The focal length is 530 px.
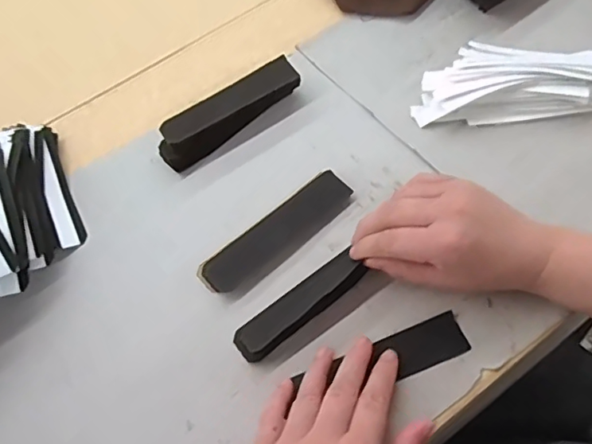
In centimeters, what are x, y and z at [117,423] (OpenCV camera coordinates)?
(-12.9, 14.6, 37.9)

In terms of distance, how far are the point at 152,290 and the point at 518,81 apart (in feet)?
1.207

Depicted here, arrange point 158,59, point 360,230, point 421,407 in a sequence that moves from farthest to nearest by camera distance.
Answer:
point 158,59 → point 360,230 → point 421,407

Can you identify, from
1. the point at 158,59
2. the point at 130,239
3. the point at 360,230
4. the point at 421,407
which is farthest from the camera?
the point at 158,59

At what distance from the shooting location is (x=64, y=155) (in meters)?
0.517

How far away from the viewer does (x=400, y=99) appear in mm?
507

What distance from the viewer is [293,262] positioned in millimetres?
431

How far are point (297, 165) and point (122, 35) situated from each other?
0.975 feet

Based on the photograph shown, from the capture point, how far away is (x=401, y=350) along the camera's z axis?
1.238ft

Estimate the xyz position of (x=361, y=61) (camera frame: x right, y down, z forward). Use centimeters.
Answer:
(6.8, -16.5, 54.2)

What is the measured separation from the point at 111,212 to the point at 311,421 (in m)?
0.269

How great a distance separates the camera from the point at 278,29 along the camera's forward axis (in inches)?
22.75

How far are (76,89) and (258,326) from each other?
348mm

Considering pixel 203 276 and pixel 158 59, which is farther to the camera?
pixel 158 59

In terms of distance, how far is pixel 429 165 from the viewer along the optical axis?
0.462 m

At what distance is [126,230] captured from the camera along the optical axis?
468 millimetres

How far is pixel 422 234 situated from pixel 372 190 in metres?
0.110

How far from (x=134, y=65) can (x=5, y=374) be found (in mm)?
339

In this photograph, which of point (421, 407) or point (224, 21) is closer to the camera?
point (421, 407)

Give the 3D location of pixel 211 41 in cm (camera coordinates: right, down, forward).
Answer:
(-9.3, -19.9, 57.9)

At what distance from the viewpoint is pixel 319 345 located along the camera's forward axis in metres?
0.388

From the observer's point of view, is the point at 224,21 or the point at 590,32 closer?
the point at 590,32

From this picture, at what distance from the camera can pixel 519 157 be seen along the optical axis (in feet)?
1.462
